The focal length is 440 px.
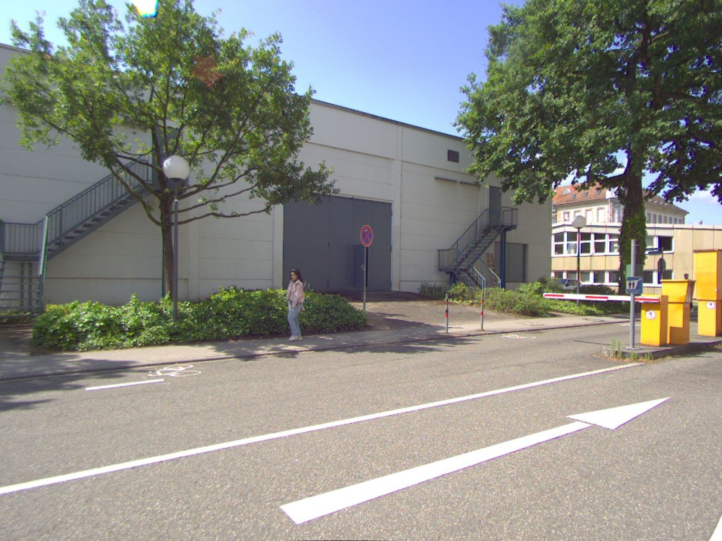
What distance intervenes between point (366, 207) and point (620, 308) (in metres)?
11.9

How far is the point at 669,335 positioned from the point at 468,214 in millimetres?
15852

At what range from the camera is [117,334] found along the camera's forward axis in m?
8.91

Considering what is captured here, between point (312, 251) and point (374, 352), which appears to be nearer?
point (374, 352)

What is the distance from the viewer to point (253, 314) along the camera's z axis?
10.4 metres

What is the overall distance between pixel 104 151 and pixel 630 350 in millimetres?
11144

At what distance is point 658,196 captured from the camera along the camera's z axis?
80.9 ft

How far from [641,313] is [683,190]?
17.8 m

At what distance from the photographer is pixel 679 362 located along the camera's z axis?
7.89 m

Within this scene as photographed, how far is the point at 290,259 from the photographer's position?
18707 millimetres

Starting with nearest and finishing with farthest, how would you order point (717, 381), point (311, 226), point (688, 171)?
point (717, 381), point (311, 226), point (688, 171)

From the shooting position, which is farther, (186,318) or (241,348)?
(186,318)

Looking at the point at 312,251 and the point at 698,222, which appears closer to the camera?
the point at 312,251

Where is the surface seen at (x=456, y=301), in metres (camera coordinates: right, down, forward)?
(3.88, 1.21, 18.20)

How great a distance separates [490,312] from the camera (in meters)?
16.0

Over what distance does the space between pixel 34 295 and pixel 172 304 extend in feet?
14.9

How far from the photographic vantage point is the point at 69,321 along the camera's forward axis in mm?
8774

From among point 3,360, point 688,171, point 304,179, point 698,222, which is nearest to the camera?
point 3,360

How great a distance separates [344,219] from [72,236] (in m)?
10.7

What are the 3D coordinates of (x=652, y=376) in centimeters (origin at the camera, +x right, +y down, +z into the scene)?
(433, 152, 678)

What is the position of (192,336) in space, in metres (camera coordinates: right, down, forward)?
(-3.68, 1.38, 9.56)

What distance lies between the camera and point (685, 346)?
962cm

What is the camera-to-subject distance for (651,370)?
7.08 metres
